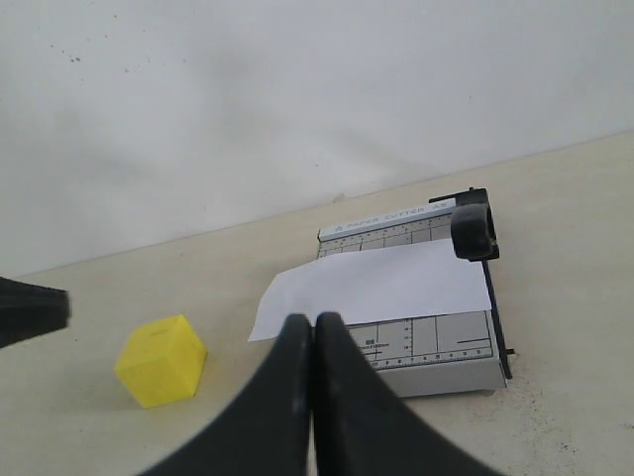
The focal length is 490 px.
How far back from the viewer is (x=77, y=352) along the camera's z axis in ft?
2.18

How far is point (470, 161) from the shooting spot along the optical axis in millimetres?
662

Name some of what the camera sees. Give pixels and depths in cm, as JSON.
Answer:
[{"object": "yellow cube", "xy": [160, 361], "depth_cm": 47.5}]

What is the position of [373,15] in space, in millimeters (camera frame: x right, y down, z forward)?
(69, -238, 580)

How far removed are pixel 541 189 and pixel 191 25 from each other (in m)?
0.47

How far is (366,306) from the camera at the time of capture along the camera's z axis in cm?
44.7

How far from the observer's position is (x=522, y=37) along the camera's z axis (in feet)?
1.85

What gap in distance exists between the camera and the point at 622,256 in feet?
1.43

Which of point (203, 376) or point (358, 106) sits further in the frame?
point (358, 106)

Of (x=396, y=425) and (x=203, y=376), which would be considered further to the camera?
(x=203, y=376)

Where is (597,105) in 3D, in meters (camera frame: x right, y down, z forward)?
(0.338, -0.134, 0.590)

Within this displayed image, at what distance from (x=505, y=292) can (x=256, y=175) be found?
1.358 ft

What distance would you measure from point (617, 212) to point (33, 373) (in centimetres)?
73.1

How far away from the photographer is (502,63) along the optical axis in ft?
1.91

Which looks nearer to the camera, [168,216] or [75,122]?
[75,122]

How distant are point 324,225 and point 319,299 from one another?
22.0 centimetres

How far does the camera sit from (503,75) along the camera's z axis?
0.59m

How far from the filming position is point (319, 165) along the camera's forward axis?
0.71 meters
